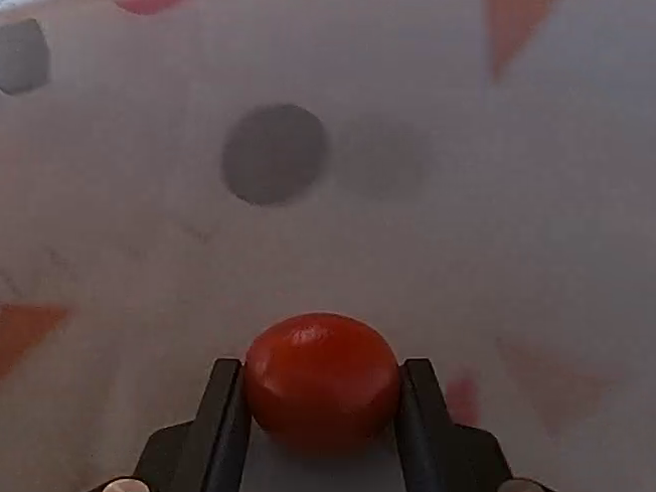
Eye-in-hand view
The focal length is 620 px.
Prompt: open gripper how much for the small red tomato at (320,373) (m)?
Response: 0.028 meters

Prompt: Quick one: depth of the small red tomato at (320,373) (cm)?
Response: 10.7 centimeters

